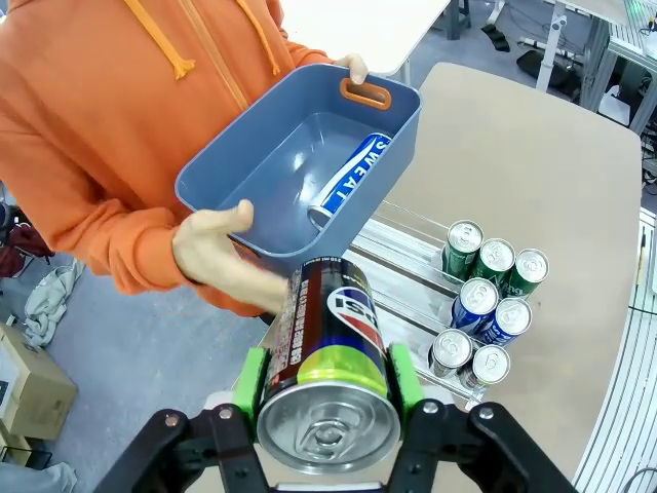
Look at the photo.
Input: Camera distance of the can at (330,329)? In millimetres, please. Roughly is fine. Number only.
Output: 133
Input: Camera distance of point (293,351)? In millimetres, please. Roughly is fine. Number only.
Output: 127
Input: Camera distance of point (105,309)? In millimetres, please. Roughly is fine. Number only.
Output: 1769
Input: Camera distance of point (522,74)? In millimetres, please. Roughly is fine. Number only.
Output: 2069
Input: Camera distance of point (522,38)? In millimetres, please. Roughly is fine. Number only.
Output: 2260
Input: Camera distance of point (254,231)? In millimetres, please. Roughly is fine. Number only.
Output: 462
